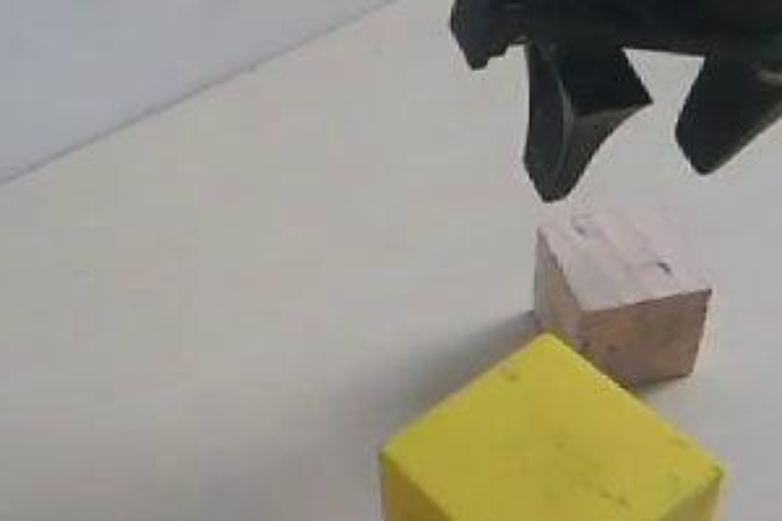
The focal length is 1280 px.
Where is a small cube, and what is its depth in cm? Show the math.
Location: (619, 282)
Endpoints: (535, 307), (709, 291)
Size in pixels = √((709 − 535)² + (307 − 291)²) = 175 px
True size ≈ 6.9 cm
Distance from the camera = focal length × true size / size in pixels = 1280 × 6.9 / 175 = 50.5 cm
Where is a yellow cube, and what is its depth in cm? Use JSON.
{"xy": [548, 509], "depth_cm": 30.9}
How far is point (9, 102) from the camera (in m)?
0.60
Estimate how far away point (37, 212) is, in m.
0.61
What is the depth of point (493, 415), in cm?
32.9
